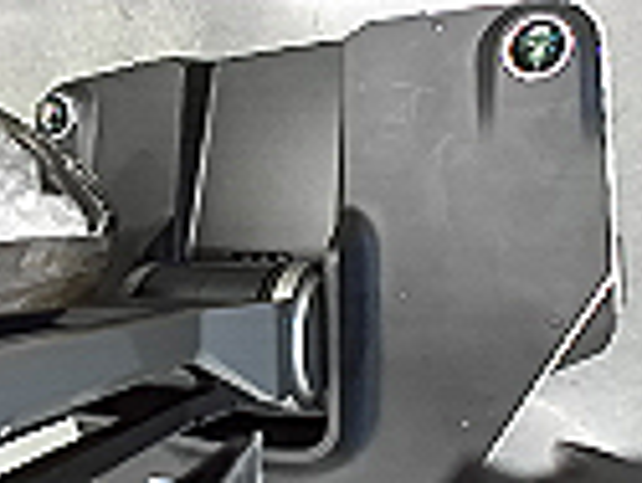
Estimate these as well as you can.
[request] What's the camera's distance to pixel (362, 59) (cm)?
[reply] 44.6 centimeters
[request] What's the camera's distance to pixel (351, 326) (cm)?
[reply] 40.5 centimeters
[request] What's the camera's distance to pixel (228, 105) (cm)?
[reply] 55.4 centimeters
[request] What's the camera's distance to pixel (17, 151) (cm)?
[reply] 36.4 centimeters
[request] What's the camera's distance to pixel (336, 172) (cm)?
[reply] 47.6 centimeters
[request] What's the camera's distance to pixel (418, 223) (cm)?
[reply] 40.7 centimeters
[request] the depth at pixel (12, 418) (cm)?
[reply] 19.7 centimeters
